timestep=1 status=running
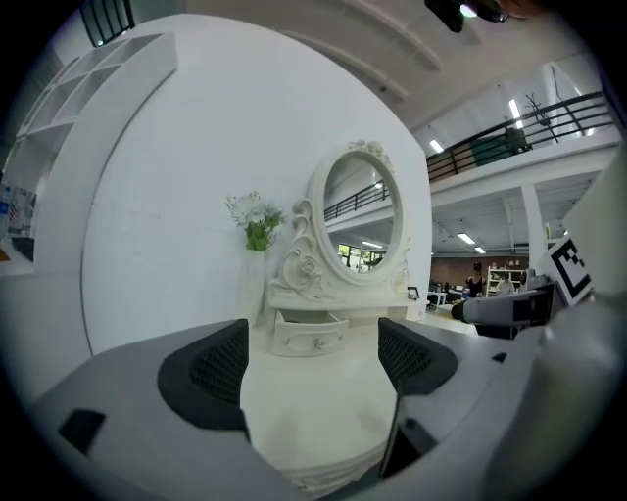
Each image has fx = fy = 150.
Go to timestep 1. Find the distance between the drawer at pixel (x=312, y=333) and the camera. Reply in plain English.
Along the camera's viewing axis, the drawer at pixel (x=312, y=333) is 27.7 centimetres out.
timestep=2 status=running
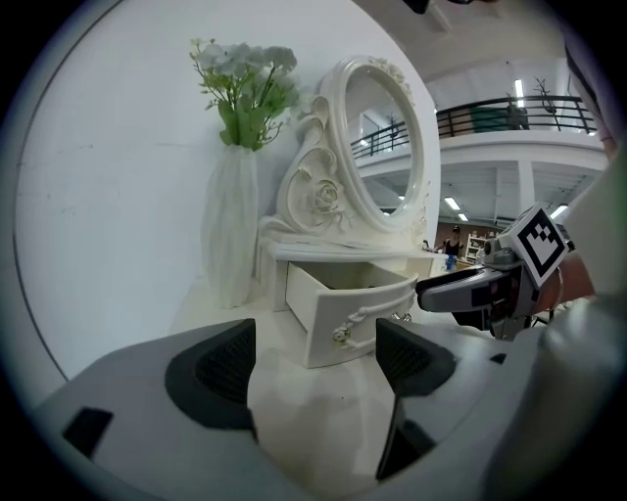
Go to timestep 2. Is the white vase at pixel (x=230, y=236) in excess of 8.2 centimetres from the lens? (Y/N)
Y
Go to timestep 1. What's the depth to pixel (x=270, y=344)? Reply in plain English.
Seen from the camera, pixel (x=270, y=344) lies at a depth of 29.7 centimetres.
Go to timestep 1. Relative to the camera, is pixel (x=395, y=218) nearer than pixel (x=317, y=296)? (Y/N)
N
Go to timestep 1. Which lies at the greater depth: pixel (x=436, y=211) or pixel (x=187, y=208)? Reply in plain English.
Depth comparison of pixel (x=436, y=211) and pixel (x=187, y=208): the farther is pixel (x=436, y=211).
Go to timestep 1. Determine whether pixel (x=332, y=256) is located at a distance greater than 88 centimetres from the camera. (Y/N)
N
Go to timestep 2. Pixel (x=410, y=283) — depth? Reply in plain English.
In camera coordinates, pixel (x=410, y=283) has a depth of 14.4 centimetres.
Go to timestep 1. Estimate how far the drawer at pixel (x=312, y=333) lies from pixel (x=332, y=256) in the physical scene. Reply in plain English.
Pixel (x=332, y=256) and the drawer at pixel (x=312, y=333) are 29.4 centimetres apart.
